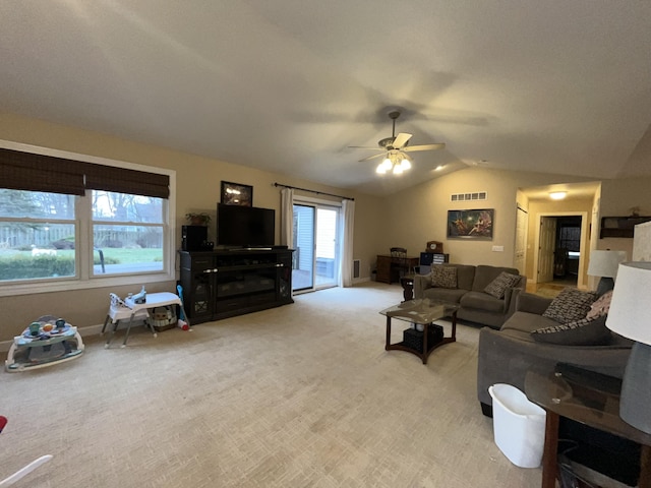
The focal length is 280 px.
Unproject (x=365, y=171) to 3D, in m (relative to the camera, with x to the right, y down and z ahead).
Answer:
(0.85, -1.54, 5.98)

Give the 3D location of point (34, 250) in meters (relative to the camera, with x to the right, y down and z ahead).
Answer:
(-3.34, 0.08, 3.24)

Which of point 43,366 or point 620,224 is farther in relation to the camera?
point 620,224

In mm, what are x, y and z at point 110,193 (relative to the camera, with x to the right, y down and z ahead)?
(-2807, -657, 3688)

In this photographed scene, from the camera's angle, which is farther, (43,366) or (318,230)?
(318,230)

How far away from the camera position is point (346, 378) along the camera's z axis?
262cm

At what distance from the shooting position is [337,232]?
708cm

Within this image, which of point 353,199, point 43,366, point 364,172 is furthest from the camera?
point 353,199

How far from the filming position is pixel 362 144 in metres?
4.83

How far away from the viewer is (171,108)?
3.18 meters

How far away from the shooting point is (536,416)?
63.1 inches

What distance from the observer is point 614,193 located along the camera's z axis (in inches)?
197

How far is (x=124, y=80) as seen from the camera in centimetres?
271

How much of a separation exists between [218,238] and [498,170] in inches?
237

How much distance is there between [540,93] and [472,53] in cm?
90

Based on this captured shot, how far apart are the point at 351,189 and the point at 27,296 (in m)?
6.00

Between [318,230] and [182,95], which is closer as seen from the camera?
[182,95]

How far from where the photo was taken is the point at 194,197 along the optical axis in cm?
438

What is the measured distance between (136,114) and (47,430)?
303 centimetres

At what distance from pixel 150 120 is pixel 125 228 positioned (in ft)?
4.97

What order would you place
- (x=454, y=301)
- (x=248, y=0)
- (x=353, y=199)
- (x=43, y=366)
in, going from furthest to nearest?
(x=353, y=199) > (x=454, y=301) > (x=43, y=366) > (x=248, y=0)

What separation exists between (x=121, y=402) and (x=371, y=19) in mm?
3398

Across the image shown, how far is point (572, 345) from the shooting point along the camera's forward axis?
71.1 inches
